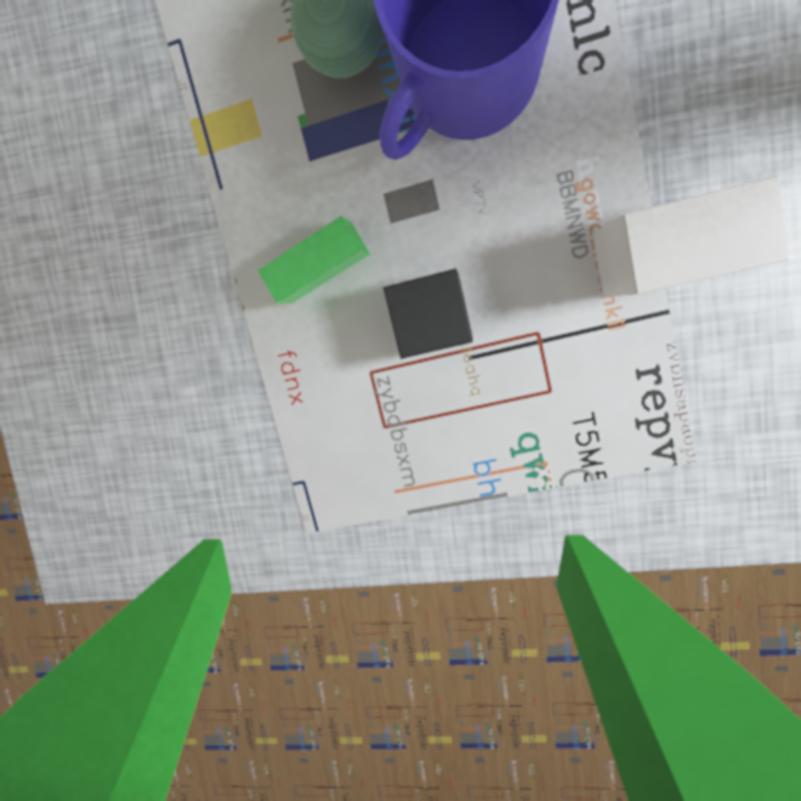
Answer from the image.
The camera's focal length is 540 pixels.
**Question:** Which side of the fingers is the spot at (657, 534) on, and how far over?
**Answer:** 190 mm to the right

**Question:** How far does the cube located at (428, 313) sit from the gripper fingertips?
**Answer:** ~241 mm

**Question:** In gripper coordinates, how is the mug located at (462, 47) offset from the fingertips?
**Answer:** 47 mm to the right, 123 mm up, 327 mm forward

